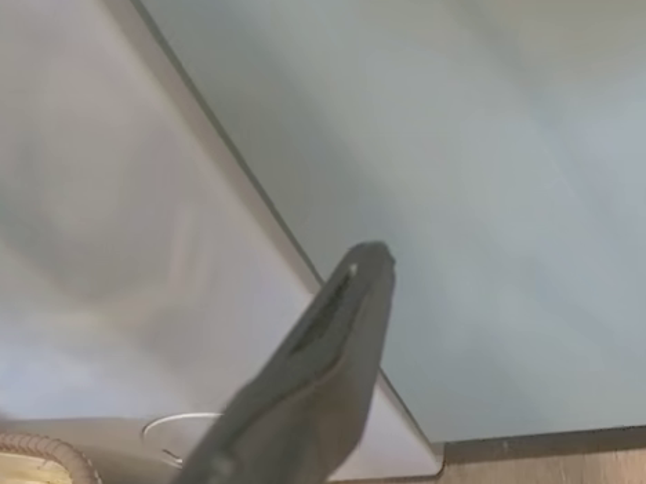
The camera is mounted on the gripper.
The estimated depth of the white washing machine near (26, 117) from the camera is 24.6 cm.
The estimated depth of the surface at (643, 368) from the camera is 30.6 cm.
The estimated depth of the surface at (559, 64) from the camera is 18.4 cm.
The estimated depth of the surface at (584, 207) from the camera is 22.8 cm.
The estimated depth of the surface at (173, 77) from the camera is 22.0 cm.
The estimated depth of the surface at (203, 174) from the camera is 25.2 cm.
